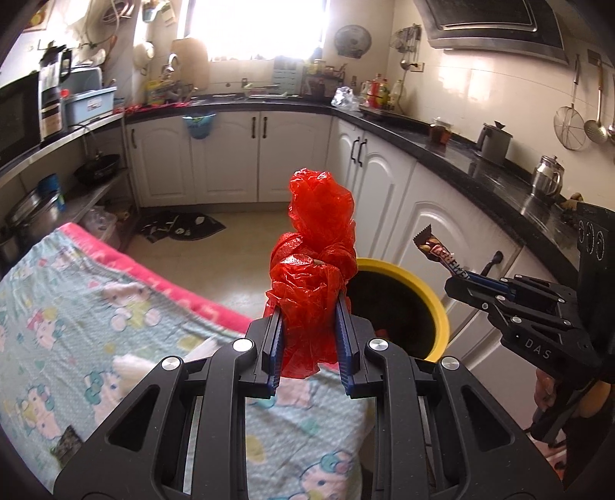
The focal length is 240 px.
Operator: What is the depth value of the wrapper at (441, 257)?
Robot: about 0.163 metres
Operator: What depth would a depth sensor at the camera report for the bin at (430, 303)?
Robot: about 0.422 metres
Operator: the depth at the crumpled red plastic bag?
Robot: about 0.115 metres
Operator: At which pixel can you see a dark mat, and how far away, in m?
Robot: (180, 227), 1.317 metres
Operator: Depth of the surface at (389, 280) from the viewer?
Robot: about 0.490 metres
